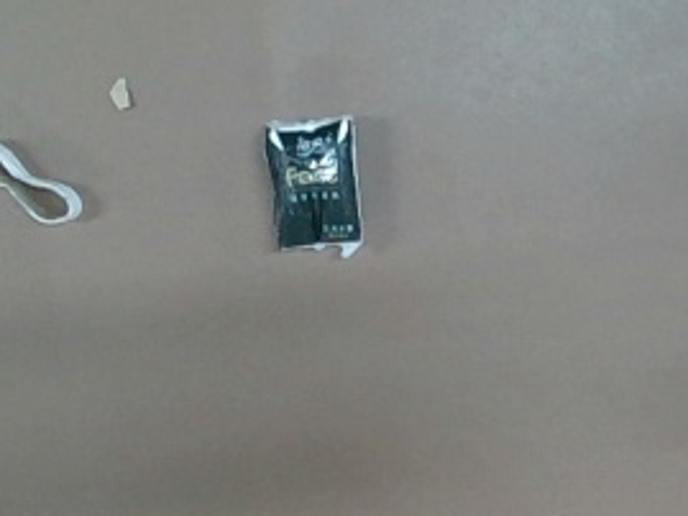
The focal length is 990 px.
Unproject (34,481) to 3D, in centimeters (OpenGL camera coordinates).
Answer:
(-20.8, -15.2, -68.1)

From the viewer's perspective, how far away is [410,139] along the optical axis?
2.048 ft

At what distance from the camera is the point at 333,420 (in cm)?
65.6

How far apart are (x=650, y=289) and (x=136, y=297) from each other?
0.33 metres

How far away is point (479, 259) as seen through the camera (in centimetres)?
63.1

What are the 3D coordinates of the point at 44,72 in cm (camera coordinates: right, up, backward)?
(-17.9, 11.0, -64.0)

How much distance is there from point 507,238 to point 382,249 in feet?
0.26

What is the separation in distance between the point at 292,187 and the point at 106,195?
0.12 m

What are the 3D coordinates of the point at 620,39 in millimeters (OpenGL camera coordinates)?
(167, 132, -603)

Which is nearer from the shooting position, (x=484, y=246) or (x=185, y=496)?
(x=484, y=246)

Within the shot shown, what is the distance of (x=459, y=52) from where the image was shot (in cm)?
61.4

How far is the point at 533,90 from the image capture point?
24.11 inches

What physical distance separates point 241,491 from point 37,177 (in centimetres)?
24.0

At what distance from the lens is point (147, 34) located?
63.0 centimetres

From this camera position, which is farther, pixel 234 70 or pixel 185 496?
pixel 185 496

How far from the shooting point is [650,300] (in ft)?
2.05

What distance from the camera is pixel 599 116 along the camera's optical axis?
611 millimetres

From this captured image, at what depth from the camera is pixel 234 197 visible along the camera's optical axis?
0.64 metres

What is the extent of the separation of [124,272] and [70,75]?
0.12 meters

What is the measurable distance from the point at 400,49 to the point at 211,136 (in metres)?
0.13
